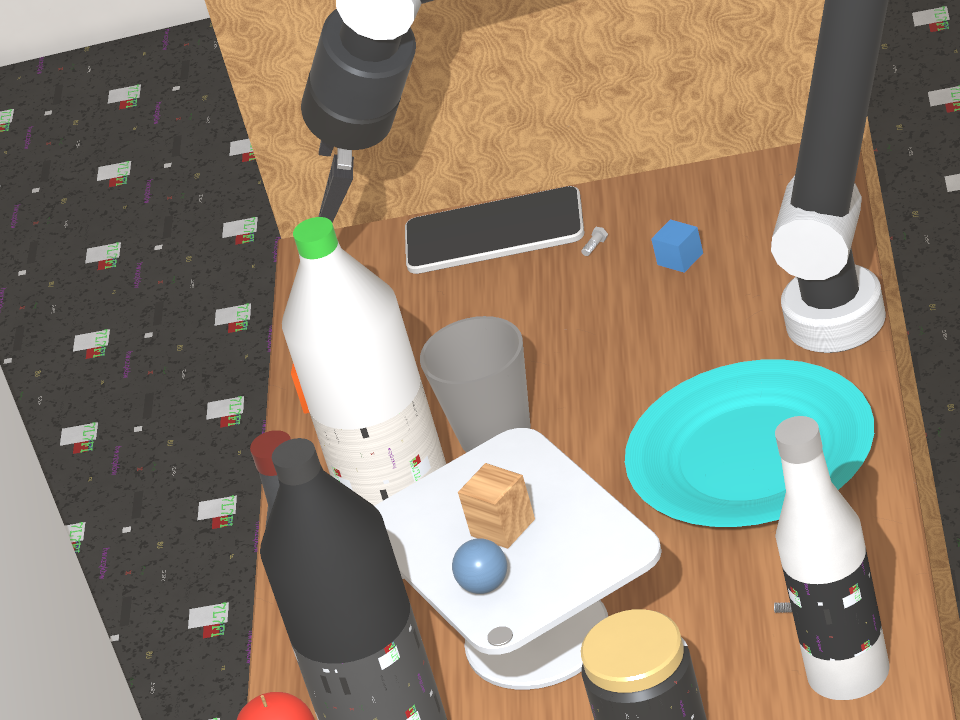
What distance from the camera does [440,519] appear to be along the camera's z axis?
2502 mm

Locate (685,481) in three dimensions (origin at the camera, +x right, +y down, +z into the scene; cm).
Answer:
(16.0, 9.5, 263.3)

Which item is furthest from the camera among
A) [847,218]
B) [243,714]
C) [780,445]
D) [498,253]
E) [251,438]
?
[251,438]

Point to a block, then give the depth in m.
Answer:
(496, 505), 2.433 m

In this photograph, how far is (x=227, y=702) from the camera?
3.923 m

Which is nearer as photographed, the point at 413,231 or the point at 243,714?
the point at 243,714

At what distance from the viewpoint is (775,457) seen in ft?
8.637

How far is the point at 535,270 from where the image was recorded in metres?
2.896

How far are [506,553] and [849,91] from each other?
0.446 m

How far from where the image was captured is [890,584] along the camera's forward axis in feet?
8.203

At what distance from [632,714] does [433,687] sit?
14.7 cm

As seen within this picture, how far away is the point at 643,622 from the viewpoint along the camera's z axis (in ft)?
7.812

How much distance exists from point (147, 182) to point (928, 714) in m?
2.586

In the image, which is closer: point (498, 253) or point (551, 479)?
point (551, 479)

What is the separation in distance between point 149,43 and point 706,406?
8.352 ft

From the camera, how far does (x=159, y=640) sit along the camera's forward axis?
4033 mm

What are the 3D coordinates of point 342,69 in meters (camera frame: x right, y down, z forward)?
(-0.106, -0.224, 2.601)

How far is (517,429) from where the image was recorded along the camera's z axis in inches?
100.90
